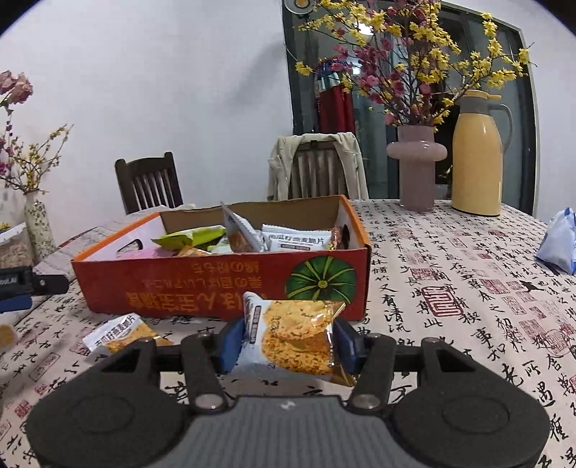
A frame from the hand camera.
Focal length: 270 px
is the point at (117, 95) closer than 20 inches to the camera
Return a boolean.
False
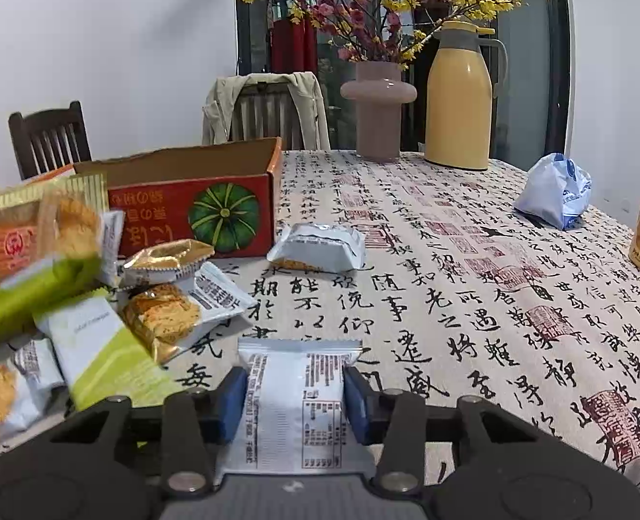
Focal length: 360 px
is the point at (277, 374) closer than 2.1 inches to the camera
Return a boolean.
False
